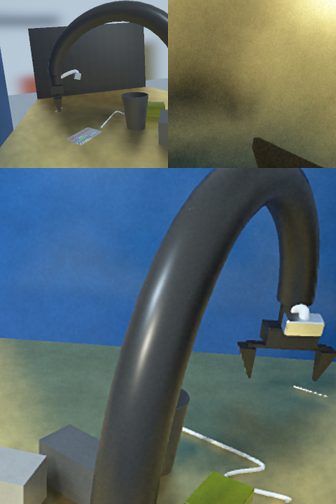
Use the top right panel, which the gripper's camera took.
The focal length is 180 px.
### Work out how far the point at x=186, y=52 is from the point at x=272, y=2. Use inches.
The estimated distance from the point at x=272, y=2 to the point at x=186, y=52 is 3.0 inches.

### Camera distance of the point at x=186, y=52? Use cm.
From where the picture was taken, the point at x=186, y=52 is about 12.3 centimeters away.

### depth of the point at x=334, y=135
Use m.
The point at x=334, y=135 appears at a camera distance of 0.191 meters.

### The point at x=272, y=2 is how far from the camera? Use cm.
The distance between the lens and the point at x=272, y=2 is 13.2 centimeters.

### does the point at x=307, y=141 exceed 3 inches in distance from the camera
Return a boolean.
true

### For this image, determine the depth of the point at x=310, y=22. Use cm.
The z-distance from the camera to the point at x=310, y=22 is 14.6 centimeters.

